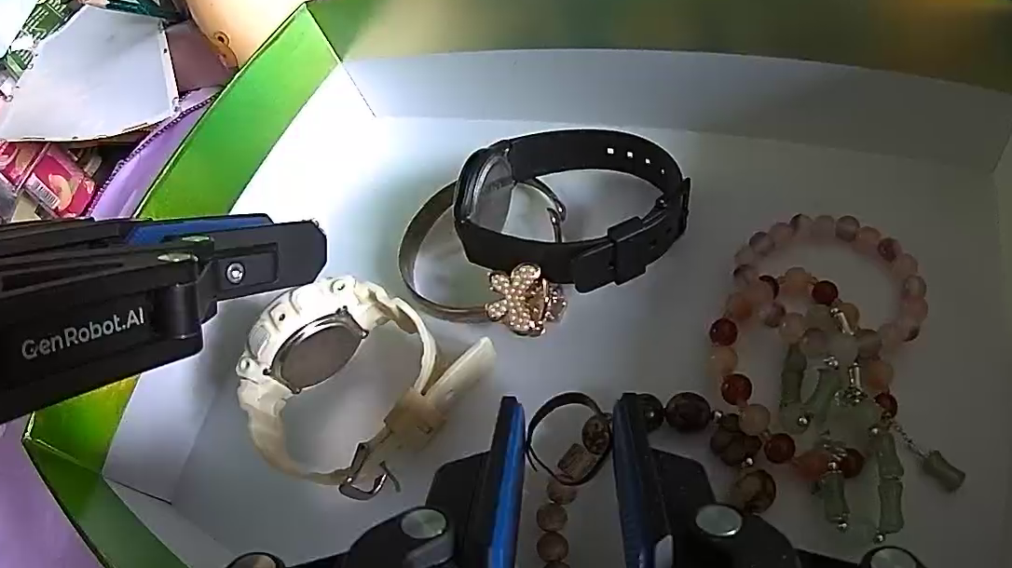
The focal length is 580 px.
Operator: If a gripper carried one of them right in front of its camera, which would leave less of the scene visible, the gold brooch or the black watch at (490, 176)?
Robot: the black watch
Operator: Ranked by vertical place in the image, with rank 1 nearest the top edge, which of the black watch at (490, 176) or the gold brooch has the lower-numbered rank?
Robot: the black watch
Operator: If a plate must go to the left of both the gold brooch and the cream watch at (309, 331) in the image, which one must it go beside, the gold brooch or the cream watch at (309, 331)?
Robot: the cream watch
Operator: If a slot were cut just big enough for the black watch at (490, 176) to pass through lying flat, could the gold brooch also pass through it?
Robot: yes
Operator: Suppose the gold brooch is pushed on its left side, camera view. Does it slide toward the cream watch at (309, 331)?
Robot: no
